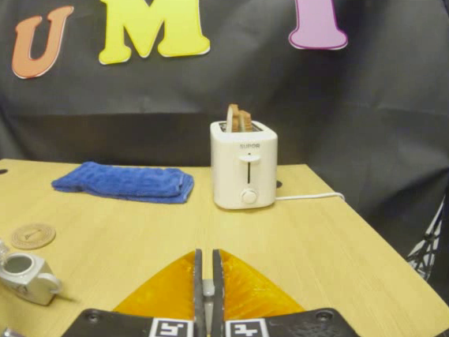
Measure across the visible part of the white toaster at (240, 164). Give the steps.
Actual size ≈ 12.2 cm
Endpoints: (211, 164), (276, 164)
Size in pixels = 276 - 211 = 65 px
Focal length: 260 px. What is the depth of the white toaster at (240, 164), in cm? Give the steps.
Depth = focal length · actual size / size in pixels = 260 · 12.2 / 65 = 48.8 cm
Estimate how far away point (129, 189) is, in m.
0.580
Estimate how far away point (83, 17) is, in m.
0.698
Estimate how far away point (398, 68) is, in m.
0.503
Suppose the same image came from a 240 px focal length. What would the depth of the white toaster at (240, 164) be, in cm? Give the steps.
Depth = focal length · actual size / size in pixels = 240 · 12.2 / 65 = 45.0 cm
